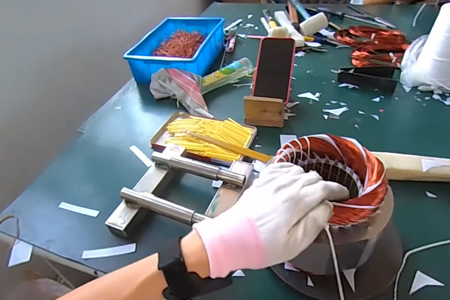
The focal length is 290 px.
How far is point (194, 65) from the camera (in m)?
0.833
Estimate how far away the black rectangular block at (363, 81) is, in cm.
72.5
